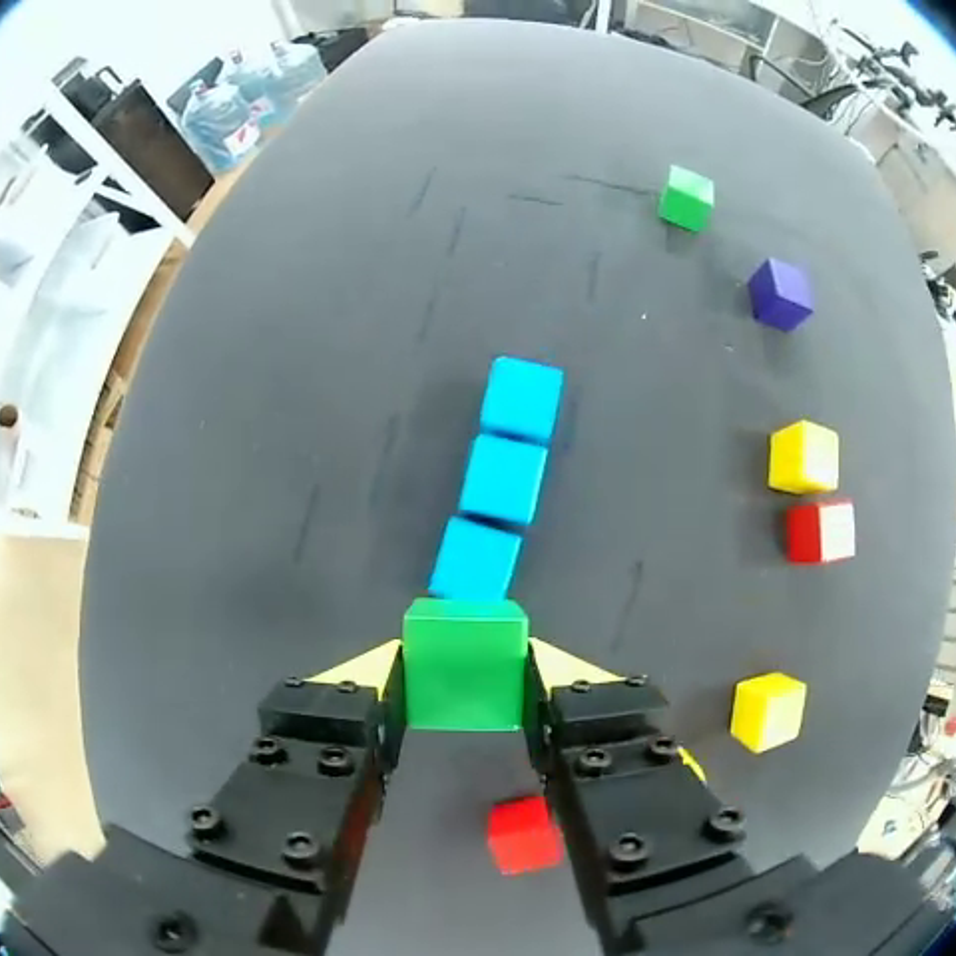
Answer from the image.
Q1. If someone meant to list the yellow cube at (769, 702) and the blue cube at (520, 397) from left to right but mistakenly went right to left, which would they name first, the yellow cube at (769, 702) or the blue cube at (520, 397)?
A1. the yellow cube

Q2. With a barrier placed midway between the green cube at (686, 204) and the blue cube at (520, 397), which side of it in the image, right or left, would the arm reach to grab the green cube at (686, 204)?
A2. right

Q3. Is it true that the purple cube at (777, 287) is anywhere but the left half of the image?
A3. yes

Q4. After turning the picture upside down, would the yellow cube at (769, 702) end up nearer the bottom edge than the green cube at (686, 204)?
A4. no

